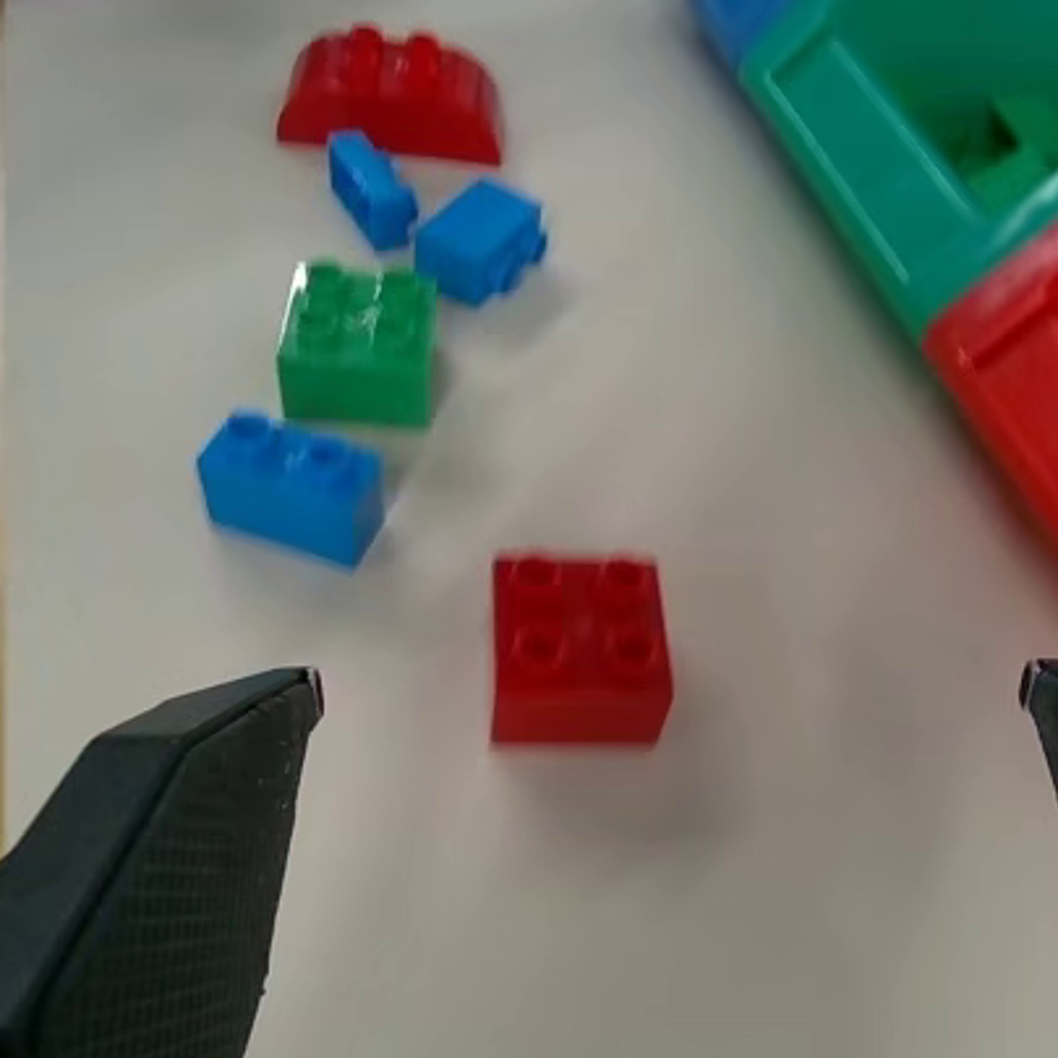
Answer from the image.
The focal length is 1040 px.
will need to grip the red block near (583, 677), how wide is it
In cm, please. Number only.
3.1
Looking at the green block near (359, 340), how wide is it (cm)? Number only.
3.2
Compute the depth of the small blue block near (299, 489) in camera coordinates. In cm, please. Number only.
20.0
